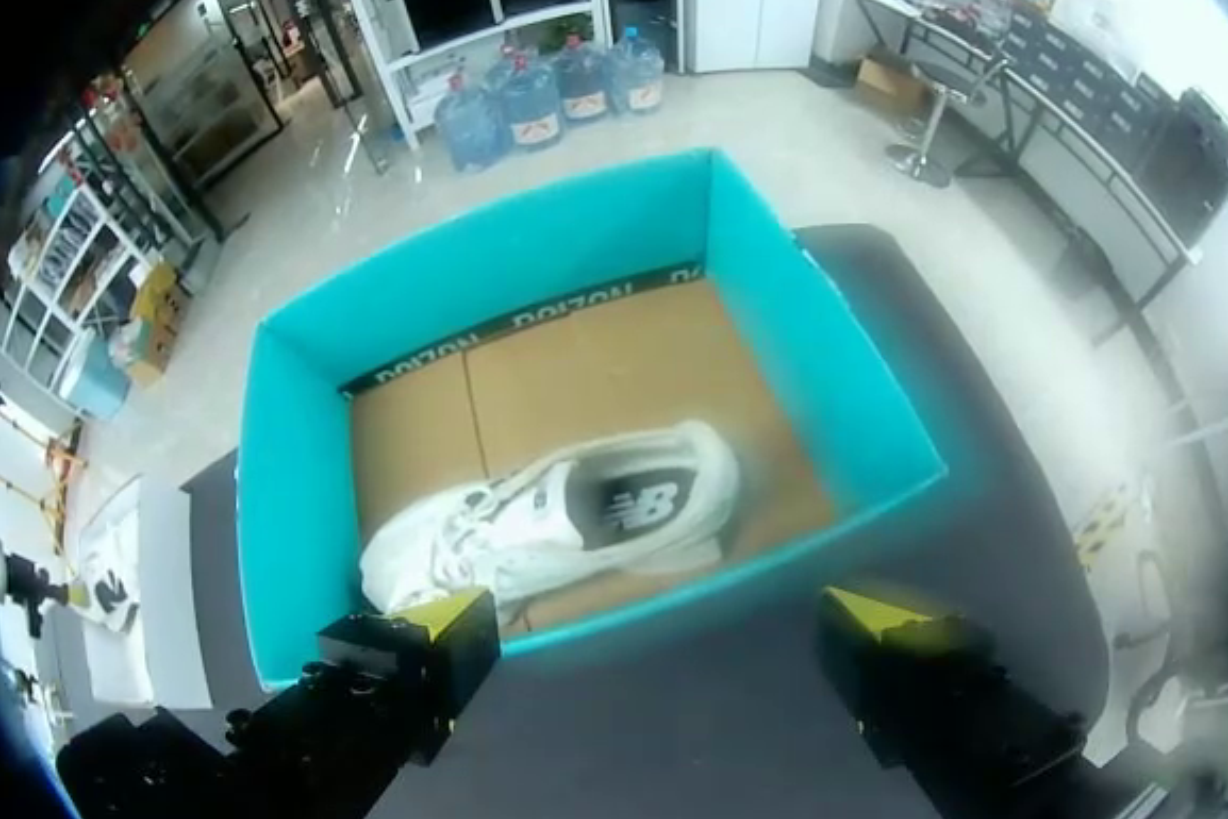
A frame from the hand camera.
**How far are the white sneaker at x=641, y=503 and the teal box at x=603, y=226 from each other?**
about 0.219 metres

**Jaw opening for the white sneaker?**
about 0.074 metres

**Tell me how far into the scene the teal box sits, measured from the camera.**
about 0.334 metres

